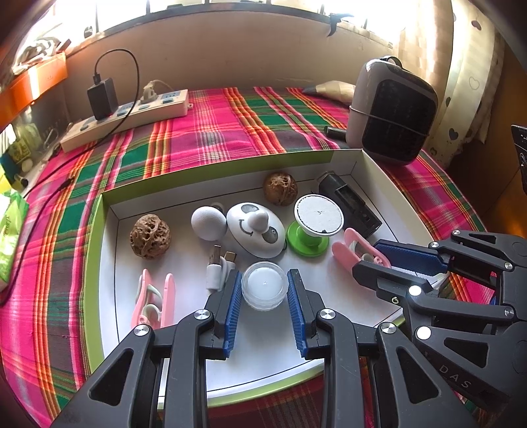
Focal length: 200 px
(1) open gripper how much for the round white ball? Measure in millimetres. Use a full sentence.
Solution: The width across the round white ball works out to 25 mm.
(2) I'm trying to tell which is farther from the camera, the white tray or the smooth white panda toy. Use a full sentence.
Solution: Given the white tray and the smooth white panda toy, the farther one from the lens is the white tray.
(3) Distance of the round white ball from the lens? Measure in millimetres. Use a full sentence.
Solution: The camera is separated from the round white ball by 129 mm.
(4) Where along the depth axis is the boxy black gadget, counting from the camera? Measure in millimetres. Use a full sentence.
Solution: The boxy black gadget lies at roughly 151 mm from the camera.
